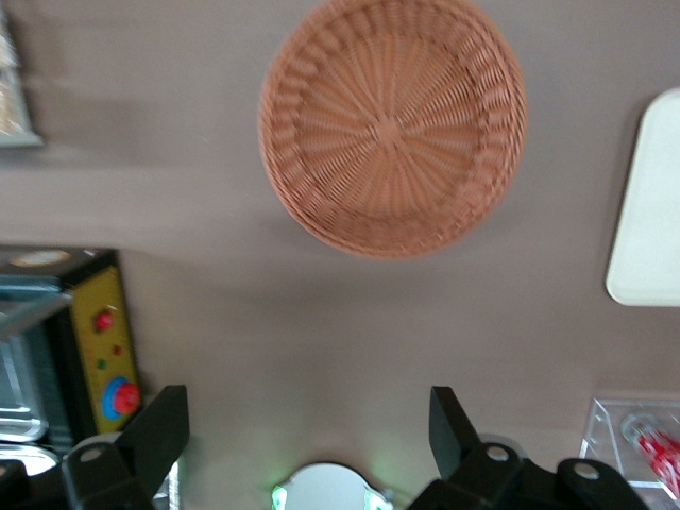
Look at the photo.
1. Which way is the brown wicker basket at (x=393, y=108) from the gripper, left or right?
right
2. In the wrist camera image, does the gripper need to move up or down to point straight at the brown wicker basket?
up
3. Tell me the along-axis distance from the gripper's tips to the brown wicker basket. Use centimetres.
36.0
